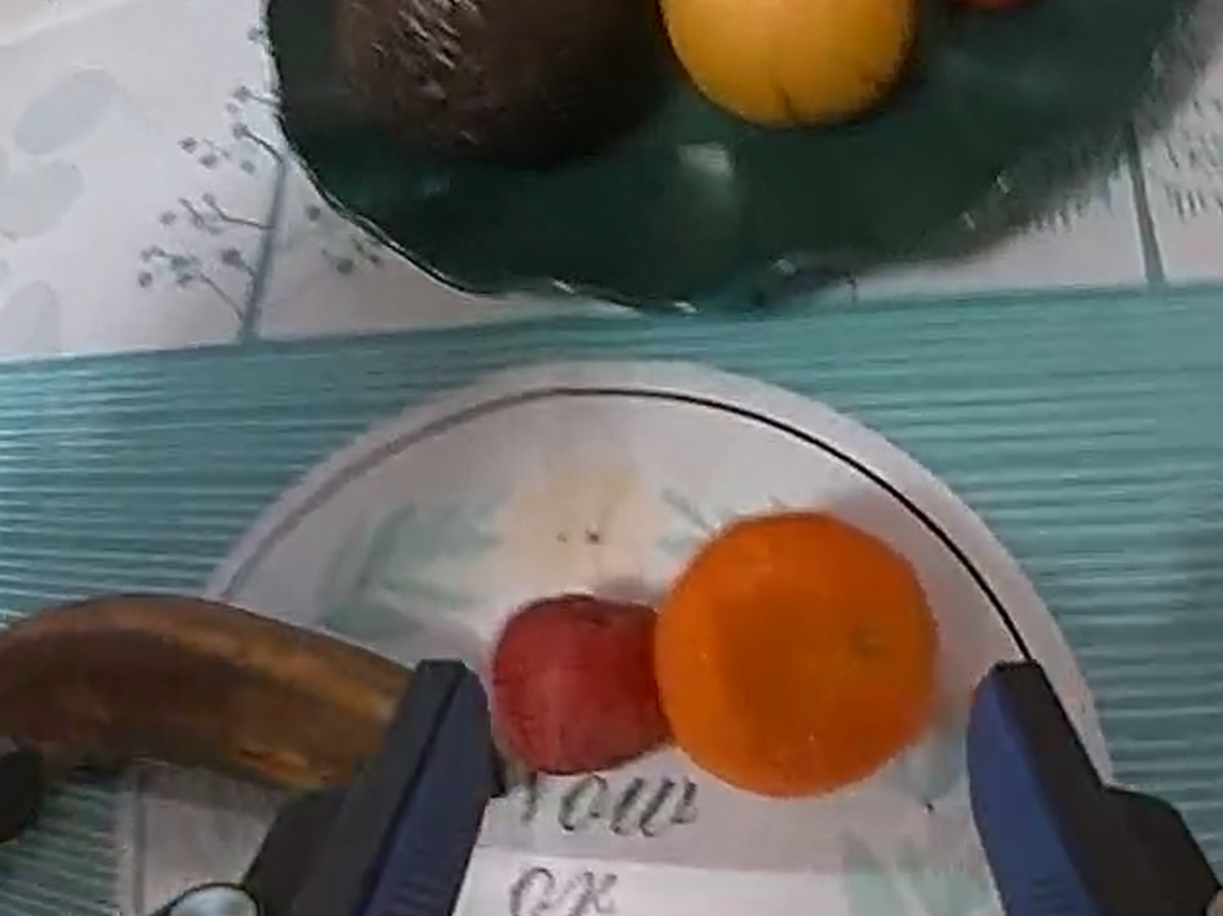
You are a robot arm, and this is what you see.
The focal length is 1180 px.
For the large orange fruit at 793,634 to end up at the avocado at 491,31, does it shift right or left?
left
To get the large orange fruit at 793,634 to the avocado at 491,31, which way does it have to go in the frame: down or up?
up
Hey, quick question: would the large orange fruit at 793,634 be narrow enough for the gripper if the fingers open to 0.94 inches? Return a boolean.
False
